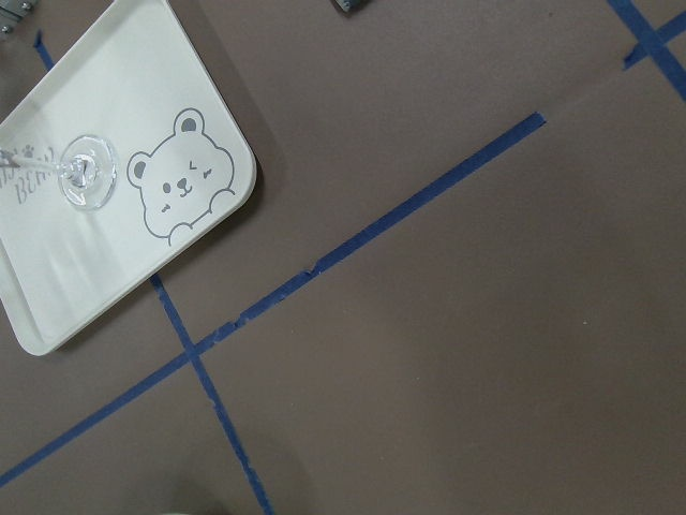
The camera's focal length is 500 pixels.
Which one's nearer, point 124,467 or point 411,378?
point 411,378
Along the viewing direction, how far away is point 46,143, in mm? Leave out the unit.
479
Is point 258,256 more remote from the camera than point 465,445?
Yes.
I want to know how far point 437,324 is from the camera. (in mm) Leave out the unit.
341
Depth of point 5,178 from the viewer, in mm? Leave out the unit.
501
